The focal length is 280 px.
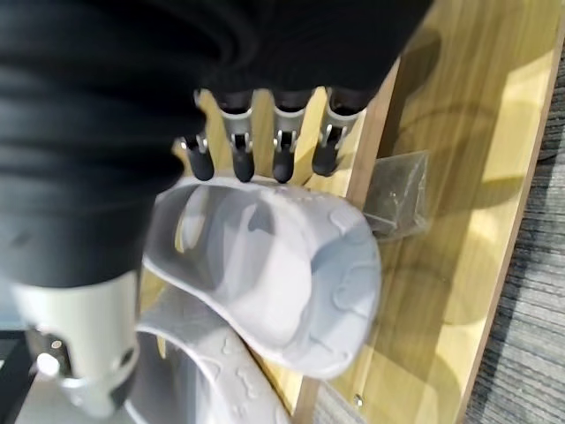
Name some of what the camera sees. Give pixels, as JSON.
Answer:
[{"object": "small clear bag", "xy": [397, 195]}]

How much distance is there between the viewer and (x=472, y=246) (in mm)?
266

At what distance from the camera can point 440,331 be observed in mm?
288

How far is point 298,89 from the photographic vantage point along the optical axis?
74 millimetres

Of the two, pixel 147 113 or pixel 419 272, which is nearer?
pixel 147 113

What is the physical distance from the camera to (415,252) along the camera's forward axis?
1.014 feet

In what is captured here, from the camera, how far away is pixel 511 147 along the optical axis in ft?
0.810

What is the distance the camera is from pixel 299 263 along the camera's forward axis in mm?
160

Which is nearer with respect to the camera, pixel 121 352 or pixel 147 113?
pixel 147 113

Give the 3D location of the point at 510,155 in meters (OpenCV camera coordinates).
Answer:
(0.214, -0.062, 0.247)

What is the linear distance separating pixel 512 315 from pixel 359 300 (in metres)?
0.290

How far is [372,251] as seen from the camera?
0.140m

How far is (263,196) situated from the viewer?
0.554 feet

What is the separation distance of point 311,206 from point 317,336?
0.064 m

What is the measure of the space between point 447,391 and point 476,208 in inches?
7.33

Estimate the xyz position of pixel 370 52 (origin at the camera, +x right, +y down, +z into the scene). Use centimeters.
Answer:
(2.3, -4.0, 6.5)

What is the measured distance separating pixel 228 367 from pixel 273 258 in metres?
0.081

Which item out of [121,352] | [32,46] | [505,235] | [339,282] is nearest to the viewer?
[32,46]
